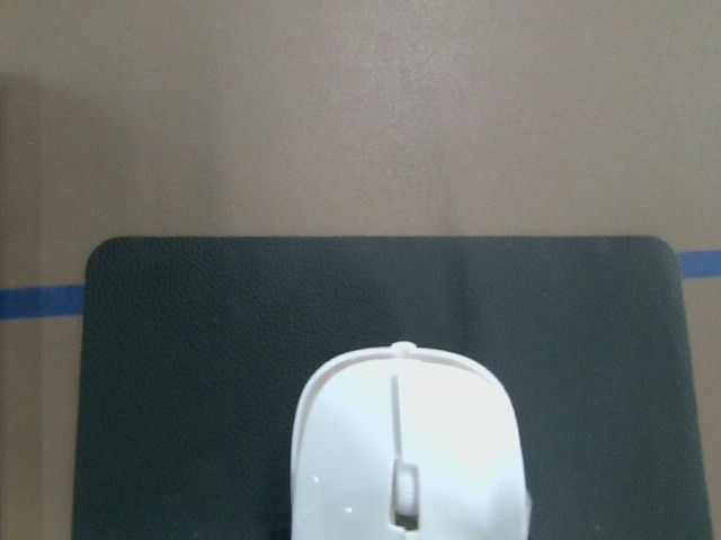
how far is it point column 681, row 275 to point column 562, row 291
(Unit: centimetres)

It's about 4.6 centimetres.

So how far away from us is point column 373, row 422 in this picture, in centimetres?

Roughly 13.5 centimetres from the viewpoint.

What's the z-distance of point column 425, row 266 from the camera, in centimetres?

Somewhere near 17.9 centimetres.

